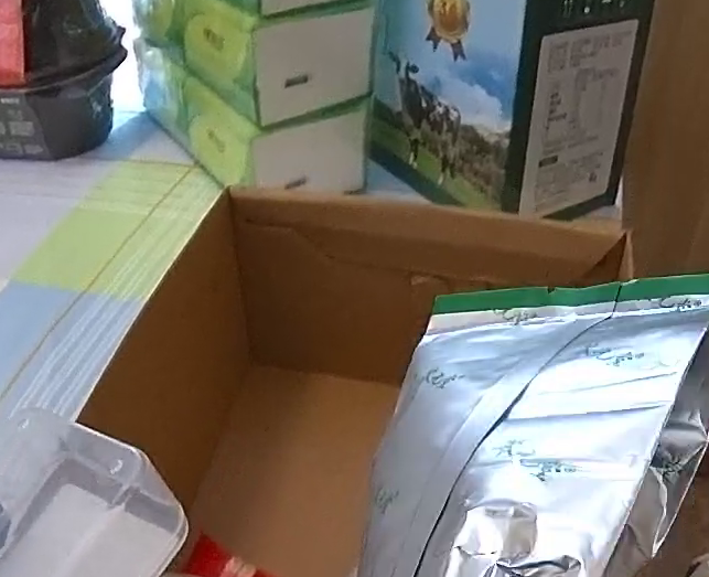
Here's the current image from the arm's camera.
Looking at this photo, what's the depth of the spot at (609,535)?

95 mm from the camera.

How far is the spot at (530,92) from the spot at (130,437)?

Estimated: 334 mm.

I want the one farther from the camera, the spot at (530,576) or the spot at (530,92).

It would be the spot at (530,92).

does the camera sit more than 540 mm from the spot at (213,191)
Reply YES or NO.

YES

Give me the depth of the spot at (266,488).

Looks like 440 mm.

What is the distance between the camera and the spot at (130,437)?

355 mm.

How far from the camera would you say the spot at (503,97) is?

The spot at (503,97) sits about 529 mm away.

